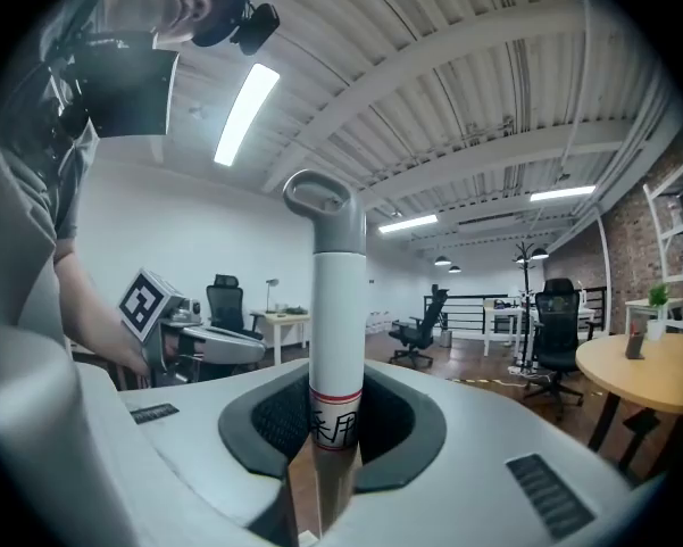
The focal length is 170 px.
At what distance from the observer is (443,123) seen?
1713 millimetres

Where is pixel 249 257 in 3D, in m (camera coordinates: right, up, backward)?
(-1.674, 0.284, -2.891)

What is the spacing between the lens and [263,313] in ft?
8.240

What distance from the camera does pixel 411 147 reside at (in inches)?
89.40

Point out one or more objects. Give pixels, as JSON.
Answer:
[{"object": "upright white handle", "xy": [339, 299]}]

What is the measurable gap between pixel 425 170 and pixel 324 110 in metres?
1.948

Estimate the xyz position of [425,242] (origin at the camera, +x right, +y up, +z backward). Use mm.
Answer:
(3501, 1259, -6723)

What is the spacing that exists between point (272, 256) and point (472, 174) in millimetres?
3852

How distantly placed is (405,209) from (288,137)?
371.6 cm

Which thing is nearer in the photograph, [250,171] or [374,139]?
[374,139]

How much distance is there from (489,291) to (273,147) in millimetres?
7723

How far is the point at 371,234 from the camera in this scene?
578.1 cm

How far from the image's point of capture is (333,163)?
2238mm

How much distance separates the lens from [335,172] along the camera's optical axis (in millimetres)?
3035

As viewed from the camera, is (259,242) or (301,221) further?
(301,221)

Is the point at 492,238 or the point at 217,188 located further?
the point at 492,238

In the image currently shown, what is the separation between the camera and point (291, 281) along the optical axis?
3.528m

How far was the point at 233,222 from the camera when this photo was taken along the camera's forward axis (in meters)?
2.664
